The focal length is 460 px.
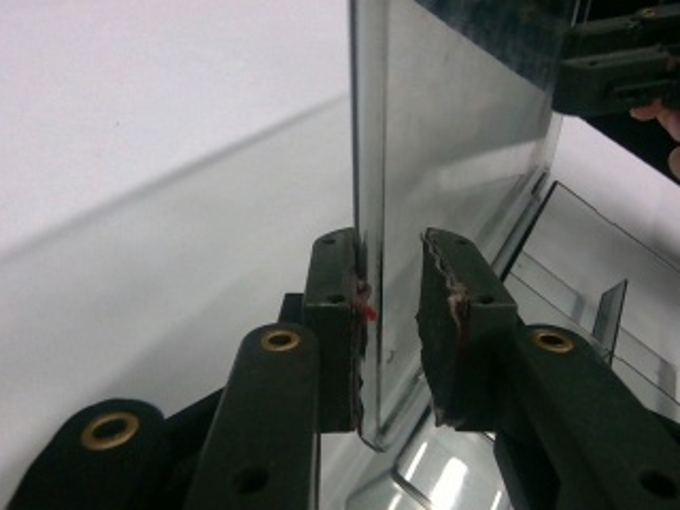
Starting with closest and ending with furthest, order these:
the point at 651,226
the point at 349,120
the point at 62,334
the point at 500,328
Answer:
1. the point at 500,328
2. the point at 62,334
3. the point at 349,120
4. the point at 651,226

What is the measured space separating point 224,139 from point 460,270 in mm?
172

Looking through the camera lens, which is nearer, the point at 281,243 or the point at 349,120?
the point at 281,243

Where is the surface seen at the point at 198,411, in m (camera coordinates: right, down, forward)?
(-0.022, 0.024, 0.071)

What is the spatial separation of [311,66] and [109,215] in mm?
178

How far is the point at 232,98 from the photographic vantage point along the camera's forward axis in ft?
0.822

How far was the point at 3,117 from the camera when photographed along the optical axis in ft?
0.617

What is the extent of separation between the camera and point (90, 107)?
0.209m

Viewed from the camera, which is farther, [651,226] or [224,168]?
[651,226]

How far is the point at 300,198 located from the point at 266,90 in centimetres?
8.5

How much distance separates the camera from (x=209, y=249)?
18.5cm

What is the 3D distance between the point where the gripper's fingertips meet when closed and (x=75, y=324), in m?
0.104

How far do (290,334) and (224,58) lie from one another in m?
0.241

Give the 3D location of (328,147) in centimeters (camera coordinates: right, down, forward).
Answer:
(-0.6, -5.9, 25.4)

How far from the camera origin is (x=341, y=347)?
0.267 ft

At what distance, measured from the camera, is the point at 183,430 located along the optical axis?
0.220ft

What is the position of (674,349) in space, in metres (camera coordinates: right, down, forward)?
(0.180, 0.051, 0.244)

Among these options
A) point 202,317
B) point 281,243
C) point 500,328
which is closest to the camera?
point 500,328

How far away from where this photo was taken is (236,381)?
0.217 feet

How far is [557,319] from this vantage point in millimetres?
232

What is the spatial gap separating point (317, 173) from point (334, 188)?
0.012 meters

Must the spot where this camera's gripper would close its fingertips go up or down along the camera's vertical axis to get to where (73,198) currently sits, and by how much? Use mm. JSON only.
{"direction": "up", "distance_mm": 29}

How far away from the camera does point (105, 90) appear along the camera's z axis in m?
0.219

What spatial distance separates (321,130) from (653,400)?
220 millimetres

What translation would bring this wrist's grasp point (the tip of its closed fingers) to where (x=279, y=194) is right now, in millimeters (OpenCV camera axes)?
(-40, -36, 104)

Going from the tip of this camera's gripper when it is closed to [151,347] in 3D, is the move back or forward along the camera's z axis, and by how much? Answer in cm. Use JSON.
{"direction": "forward", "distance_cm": 4.0}
